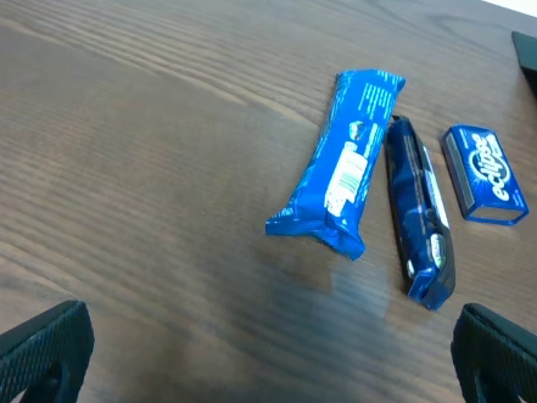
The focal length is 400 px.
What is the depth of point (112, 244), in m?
0.225
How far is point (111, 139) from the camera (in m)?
0.271
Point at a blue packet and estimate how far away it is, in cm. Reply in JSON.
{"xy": [322, 212], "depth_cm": 21.7}
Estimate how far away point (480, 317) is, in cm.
8.5
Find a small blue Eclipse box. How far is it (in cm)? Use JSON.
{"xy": [492, 202], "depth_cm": 26.5}
